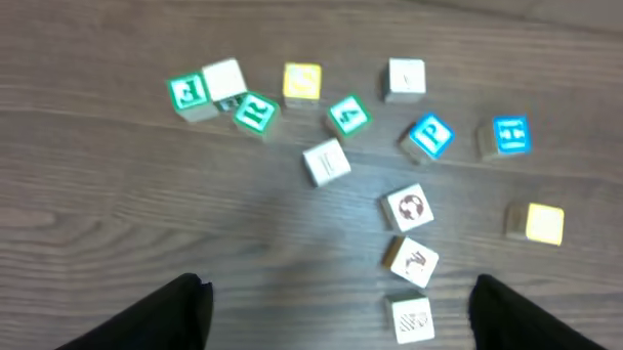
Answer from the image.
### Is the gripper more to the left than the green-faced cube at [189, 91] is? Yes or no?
no

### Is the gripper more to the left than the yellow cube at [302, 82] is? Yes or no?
no

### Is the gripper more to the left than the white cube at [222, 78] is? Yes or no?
no

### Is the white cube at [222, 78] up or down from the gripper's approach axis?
up

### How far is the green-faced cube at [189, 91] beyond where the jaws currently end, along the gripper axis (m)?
0.205 metres

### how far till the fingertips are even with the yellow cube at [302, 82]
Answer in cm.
21.4 centimetres

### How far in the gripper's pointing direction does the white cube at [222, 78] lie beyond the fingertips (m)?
0.212 metres

